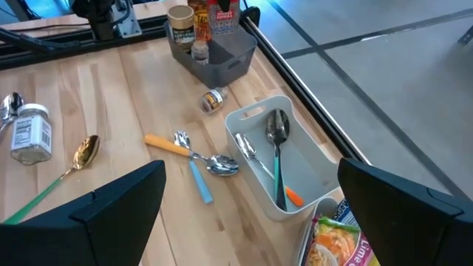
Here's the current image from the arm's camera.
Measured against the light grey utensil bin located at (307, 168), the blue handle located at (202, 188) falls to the left in the image.
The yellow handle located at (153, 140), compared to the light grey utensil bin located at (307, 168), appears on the left side in the image.
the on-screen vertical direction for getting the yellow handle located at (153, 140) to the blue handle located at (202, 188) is down
